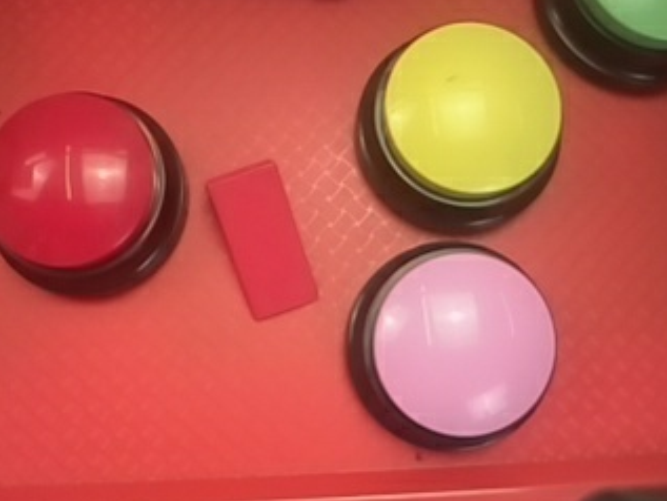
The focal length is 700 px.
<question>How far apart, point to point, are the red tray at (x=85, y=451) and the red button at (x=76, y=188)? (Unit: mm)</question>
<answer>110</answer>
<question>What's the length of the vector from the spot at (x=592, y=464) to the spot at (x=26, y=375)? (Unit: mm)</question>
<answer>246</answer>
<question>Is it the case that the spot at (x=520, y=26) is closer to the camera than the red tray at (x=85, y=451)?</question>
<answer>no</answer>
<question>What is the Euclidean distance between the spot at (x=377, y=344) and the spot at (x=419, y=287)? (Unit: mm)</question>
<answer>28</answer>
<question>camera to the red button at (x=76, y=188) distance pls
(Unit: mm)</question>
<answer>269</answer>
